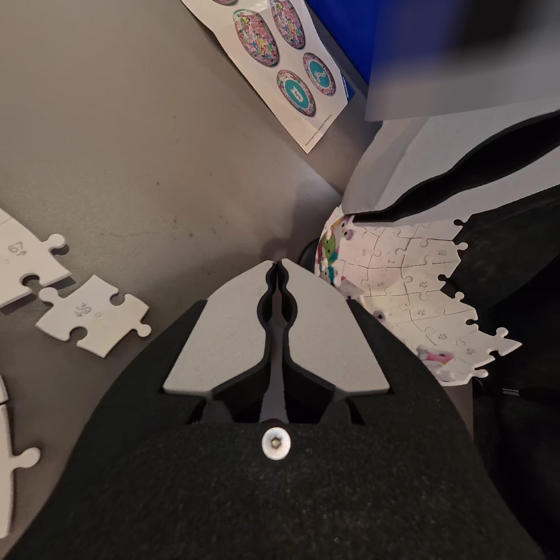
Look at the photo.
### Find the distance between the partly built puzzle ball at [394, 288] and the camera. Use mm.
194 mm

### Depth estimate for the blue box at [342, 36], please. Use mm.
270 mm

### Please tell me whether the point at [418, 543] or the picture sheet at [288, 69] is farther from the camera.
The picture sheet at [288, 69]

